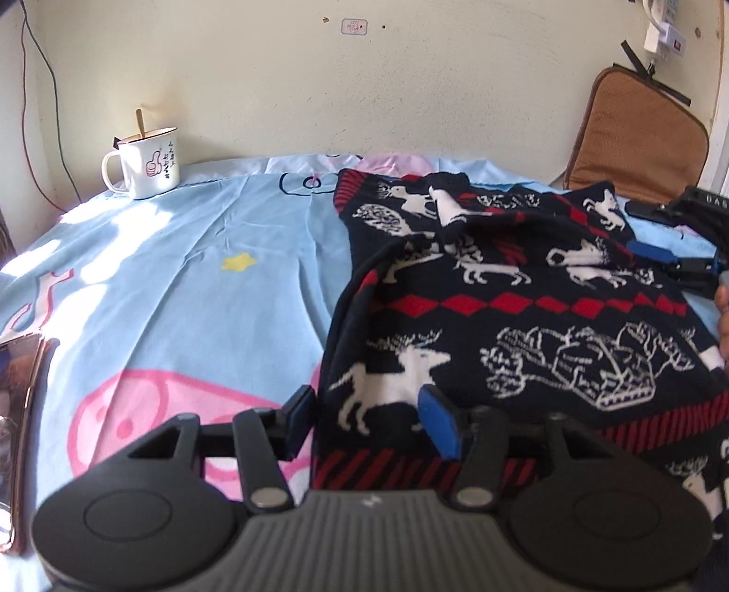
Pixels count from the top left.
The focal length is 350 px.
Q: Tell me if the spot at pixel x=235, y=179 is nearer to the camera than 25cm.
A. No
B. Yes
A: A
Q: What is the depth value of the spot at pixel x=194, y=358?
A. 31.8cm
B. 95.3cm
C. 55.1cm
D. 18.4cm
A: D
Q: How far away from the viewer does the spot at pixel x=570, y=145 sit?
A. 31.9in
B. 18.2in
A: B
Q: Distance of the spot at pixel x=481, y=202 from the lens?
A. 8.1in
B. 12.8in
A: B
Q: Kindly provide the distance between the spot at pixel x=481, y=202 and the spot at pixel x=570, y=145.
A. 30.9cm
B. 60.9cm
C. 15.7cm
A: A
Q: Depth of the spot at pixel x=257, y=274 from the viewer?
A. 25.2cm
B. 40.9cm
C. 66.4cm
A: A
